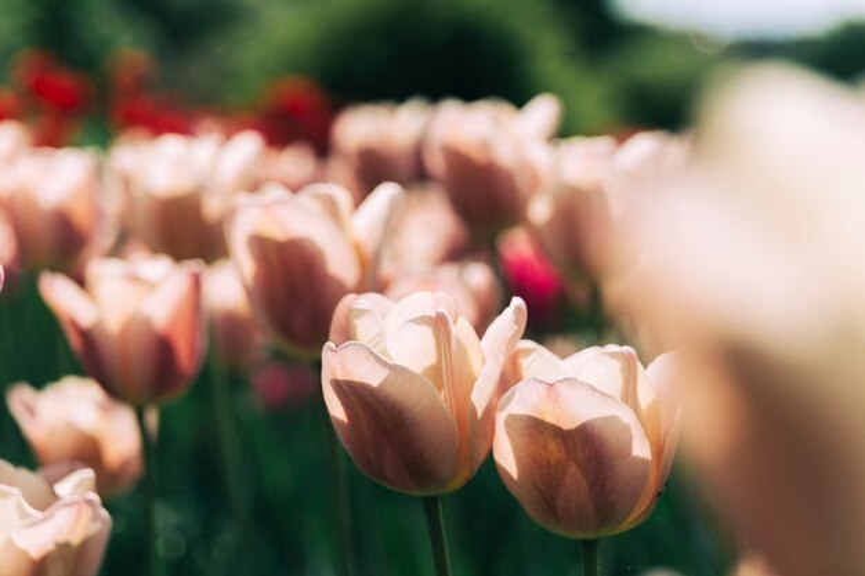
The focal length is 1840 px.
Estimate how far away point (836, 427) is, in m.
0.382
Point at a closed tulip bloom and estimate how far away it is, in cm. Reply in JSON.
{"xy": [415, 387], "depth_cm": 54.8}
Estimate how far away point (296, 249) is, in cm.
67.9
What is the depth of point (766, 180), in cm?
38.4
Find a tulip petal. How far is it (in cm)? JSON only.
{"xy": [492, 376], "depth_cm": 55.2}
